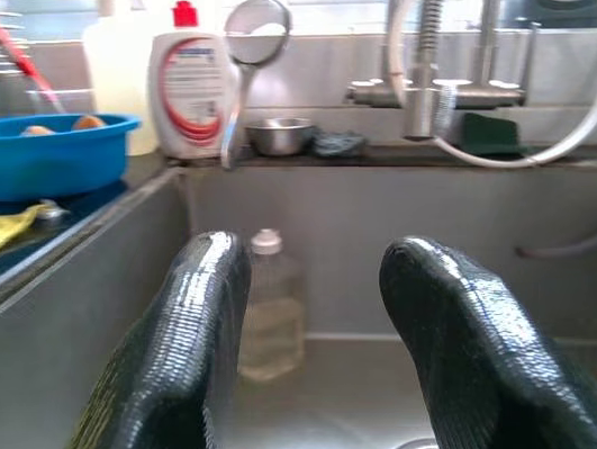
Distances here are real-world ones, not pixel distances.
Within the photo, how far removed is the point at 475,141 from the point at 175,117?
324 millimetres

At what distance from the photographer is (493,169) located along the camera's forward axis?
47.8 centimetres

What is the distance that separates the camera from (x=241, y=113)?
0.494 metres

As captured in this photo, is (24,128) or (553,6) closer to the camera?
(24,128)

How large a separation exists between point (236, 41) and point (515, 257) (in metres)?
0.392

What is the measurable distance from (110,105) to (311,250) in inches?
10.91

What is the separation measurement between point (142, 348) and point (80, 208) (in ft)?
1.031

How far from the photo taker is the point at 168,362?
0.188ft

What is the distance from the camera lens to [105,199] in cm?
36.1

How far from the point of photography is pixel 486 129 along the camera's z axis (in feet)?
1.677

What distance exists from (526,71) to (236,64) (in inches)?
12.06

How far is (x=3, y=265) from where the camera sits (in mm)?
245

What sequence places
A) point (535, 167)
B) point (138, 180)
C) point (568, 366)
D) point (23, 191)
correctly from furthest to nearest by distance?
point (535, 167) > point (138, 180) > point (23, 191) > point (568, 366)

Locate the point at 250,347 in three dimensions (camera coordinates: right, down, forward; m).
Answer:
(-0.052, 0.131, 0.483)

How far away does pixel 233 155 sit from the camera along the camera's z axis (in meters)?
0.497

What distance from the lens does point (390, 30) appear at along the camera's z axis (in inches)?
17.69

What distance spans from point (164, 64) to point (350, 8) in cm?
24.9

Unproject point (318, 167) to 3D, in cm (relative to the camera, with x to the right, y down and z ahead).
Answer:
(2.2, -6.1, 48.6)

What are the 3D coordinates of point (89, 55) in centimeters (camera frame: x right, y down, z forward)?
(-22.6, -18.3, 48.5)

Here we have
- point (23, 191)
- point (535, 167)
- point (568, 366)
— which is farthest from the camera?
point (535, 167)

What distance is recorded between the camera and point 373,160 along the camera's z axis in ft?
1.609

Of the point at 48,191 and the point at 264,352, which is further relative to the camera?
the point at 264,352

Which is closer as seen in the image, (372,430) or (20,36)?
(372,430)
